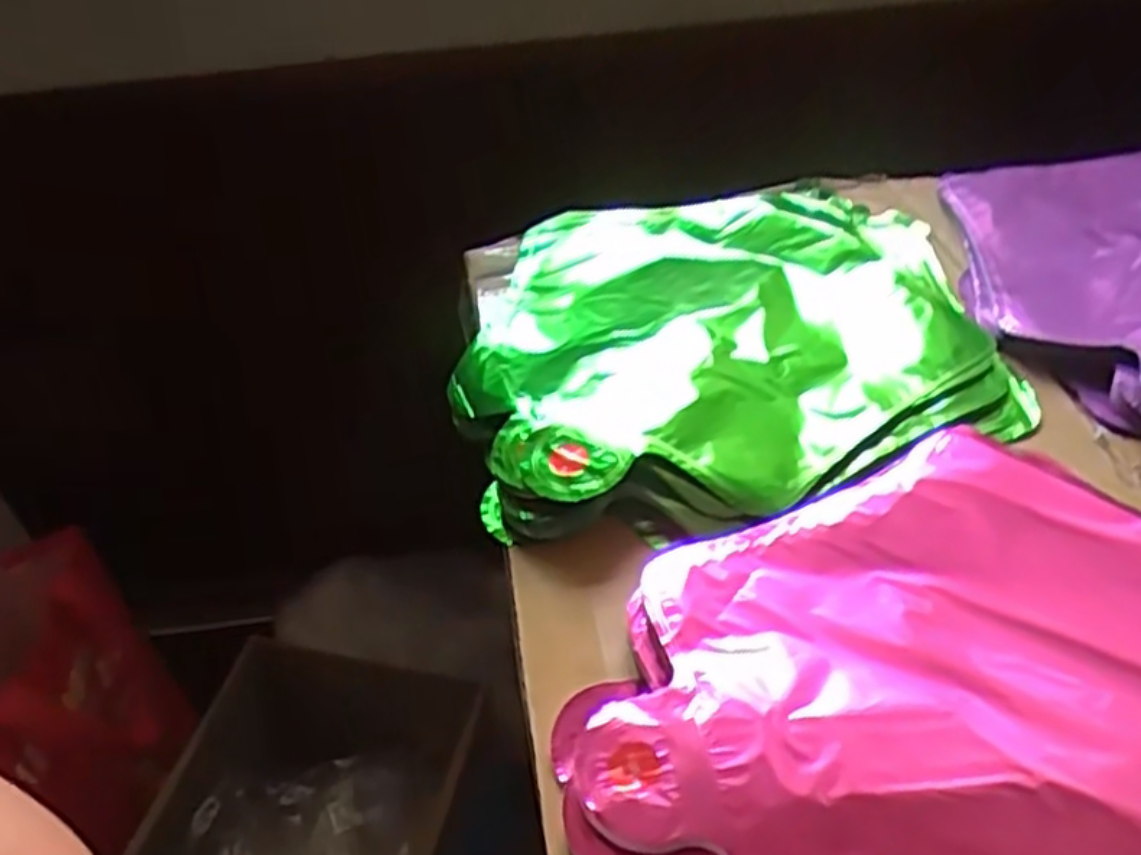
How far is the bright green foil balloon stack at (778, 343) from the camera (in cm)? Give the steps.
Opposite edges: (483, 525), (1020, 376)
Physical size ≈ 27.0 cm
Apparent size = sqrt((1020 - 483)^2 + (525 - 376)^2) = 557 px
Focal length ≈ 920 px
Distance = focal length * physical size / apparent size = 920 * 27.0 / 557 = 44.6 cm
